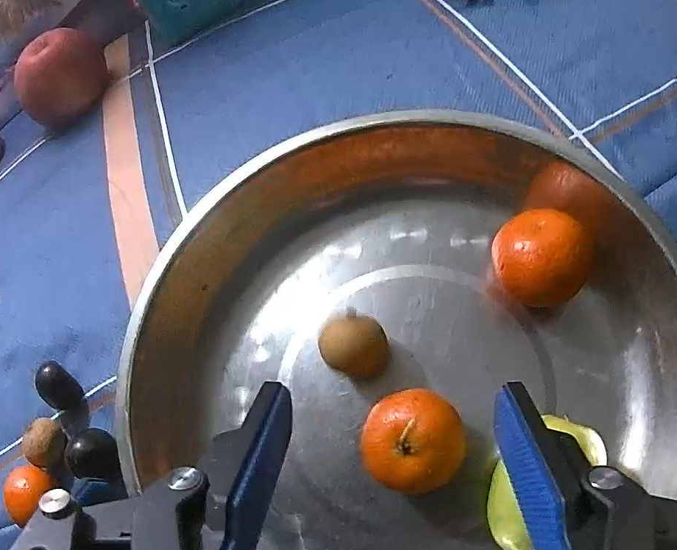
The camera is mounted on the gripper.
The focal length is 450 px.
Query: Is pixel (118,206) further away from the camera than pixel (565,315)? (yes/no)
Result: yes
Query: is the camera less than 10 cm away from pixel (358,33)
(yes/no)
Result: no
Query: 22 cm — is pixel (572,220) closer than that to the camera? (yes/no)
Result: yes
Query: Depth estimate for pixel (296,294), please. Report lengths in cm.
Result: 19.9
Query: Work out how far pixel (297,216) is from the camera's viewpoint. Report lengths in cm.
Result: 20.2
Query: Tell me how far into the scene pixel (113,368) sits, measured from the camera. Report lengths in cm.
Result: 20.6
